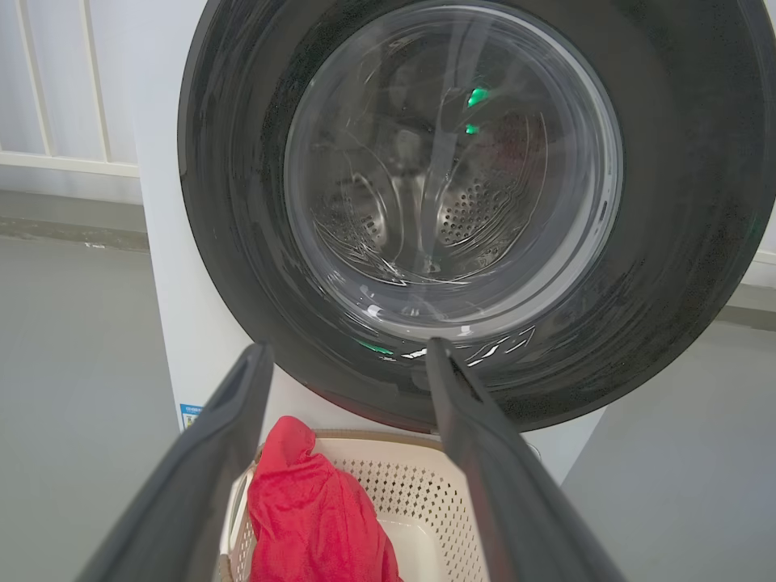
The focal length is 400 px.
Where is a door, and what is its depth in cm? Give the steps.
Location: (654, 201)
Edges: (188, 215), (769, 215)
Size in pixels = 769 - 188 = 581 px
Physical size ≈ 47.2 cm
Depth = focal length * physical size / size in pixels = 400 * 47.2 / 581 = 32.5 cm
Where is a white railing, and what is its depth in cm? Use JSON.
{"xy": [6, 158], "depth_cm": 110.2}
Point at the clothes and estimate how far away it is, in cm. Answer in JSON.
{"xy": [314, 517], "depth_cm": 41.2}
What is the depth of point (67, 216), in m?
1.156
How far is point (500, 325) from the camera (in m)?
0.425
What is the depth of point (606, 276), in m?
0.371
